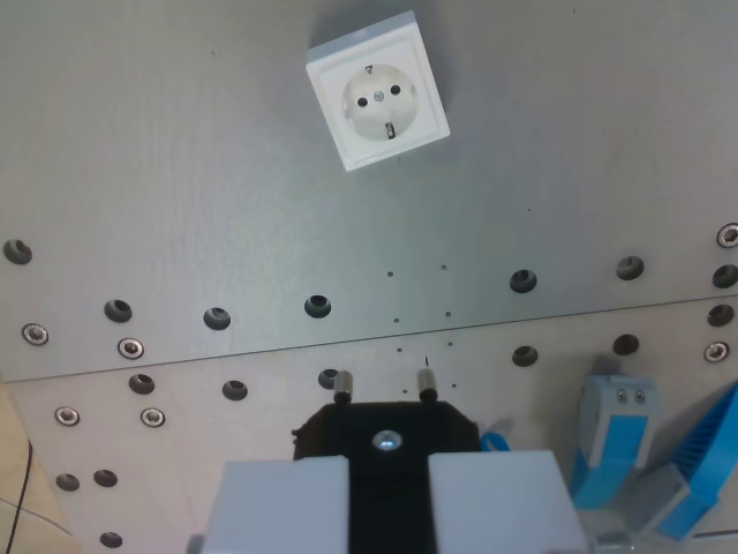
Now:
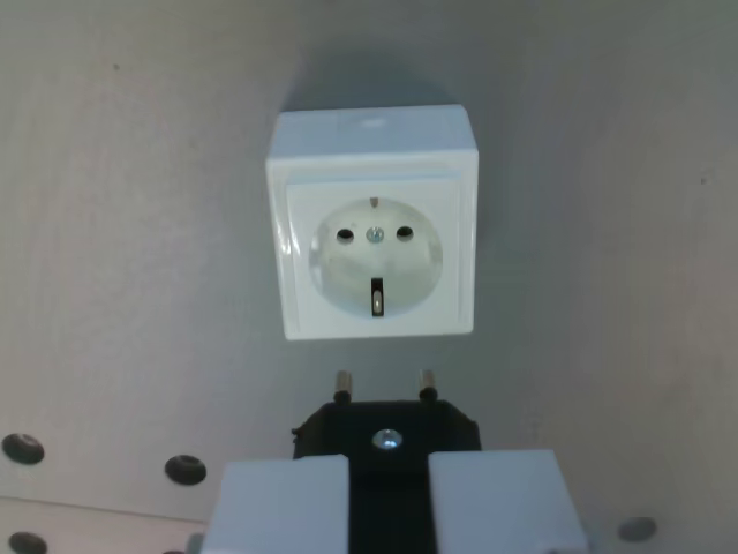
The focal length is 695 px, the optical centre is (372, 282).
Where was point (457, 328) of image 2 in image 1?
[440, 134]
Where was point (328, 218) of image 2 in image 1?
[347, 87]
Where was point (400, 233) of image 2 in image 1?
[393, 91]
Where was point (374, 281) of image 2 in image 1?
[386, 124]
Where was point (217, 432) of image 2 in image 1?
[328, 274]
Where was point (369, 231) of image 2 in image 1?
[375, 94]
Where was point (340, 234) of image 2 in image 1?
[360, 103]
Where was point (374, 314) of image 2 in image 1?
[389, 137]
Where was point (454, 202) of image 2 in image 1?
[412, 54]
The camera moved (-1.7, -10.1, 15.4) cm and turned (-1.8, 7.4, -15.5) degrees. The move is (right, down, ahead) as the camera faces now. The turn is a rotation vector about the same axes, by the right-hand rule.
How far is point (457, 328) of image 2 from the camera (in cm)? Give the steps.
Same point in image 1: (440, 134)
Lens distortion: small
Corrected for the turn = (440, 134) rotated by (1.8, -7.4, 15.5) degrees = (391, 124)
Shift in y = 124 − 328 = -204 px
Pixels from centre = 124 − 282 = -158 px
Depth = (focal length × move down − pixels from centre × move ahead) ÷ shift = (695 × (-10.1) − (-158) × 15.4) ÷ (-204) = (-7019.5 − (-2433.2)) ÷ (-204) = -4586.3 ÷ (-204) = 22.5 cm
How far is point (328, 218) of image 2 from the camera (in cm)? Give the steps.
Same point in image 1: (347, 87)
Lens distortion: small
Corrected for the turn = (347, 87) rotated by (1.8, -7.4, 15.5) degrees = (314, 50)
Shift in y = 50 − 218 = -168 px
Pixels from centre = 50 − 282 = -232 px
Depth = (focal length × move down − pixels from centre × move ahead) ÷ shift = (695 × (-10.1) − (-232) × 15.4) ÷ (-168) = (-7019.5 − (-3572.8)) ÷ (-168) = -3446.7 ÷ (-168) = 20.5 cm
